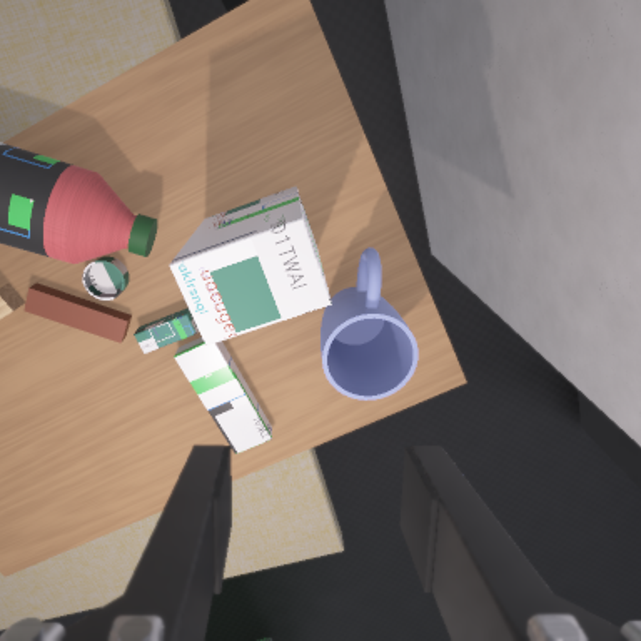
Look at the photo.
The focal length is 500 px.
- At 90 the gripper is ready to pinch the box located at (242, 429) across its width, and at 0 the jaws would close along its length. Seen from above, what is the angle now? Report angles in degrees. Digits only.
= 63
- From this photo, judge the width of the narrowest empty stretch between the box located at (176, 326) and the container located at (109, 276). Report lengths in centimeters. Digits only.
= 3
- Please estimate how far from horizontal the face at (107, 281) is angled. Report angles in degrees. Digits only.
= 0
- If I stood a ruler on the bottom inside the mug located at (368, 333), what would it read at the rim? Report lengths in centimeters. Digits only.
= 8
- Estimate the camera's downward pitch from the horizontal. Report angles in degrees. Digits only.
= 68
